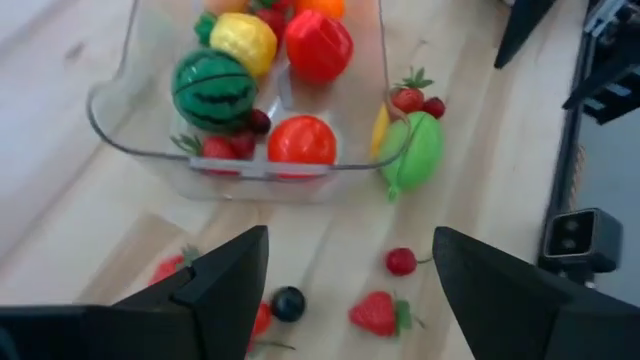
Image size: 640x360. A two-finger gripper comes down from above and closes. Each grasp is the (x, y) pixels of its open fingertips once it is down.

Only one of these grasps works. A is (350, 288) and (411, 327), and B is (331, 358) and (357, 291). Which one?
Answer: A

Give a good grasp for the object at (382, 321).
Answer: [[365, 347], [386, 282]]

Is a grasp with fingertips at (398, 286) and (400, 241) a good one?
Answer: Yes

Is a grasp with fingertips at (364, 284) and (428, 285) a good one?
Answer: No

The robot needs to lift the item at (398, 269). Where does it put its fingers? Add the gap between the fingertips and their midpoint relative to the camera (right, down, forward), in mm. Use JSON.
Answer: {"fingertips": [[365, 254], [426, 268]], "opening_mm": 53, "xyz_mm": [61, 65, 265]}

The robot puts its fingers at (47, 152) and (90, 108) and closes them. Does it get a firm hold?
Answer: No

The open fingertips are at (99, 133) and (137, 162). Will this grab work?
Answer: No

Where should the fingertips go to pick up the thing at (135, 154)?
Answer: [[115, 167], [141, 142]]

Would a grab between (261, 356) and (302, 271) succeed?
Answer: Yes

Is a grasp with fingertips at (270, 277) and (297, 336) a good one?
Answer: Yes

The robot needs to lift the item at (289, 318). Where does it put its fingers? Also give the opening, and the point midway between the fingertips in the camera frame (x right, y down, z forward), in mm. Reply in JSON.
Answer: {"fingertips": [[256, 295], [309, 328]], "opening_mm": 46, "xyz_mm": [-29, 94, 236]}

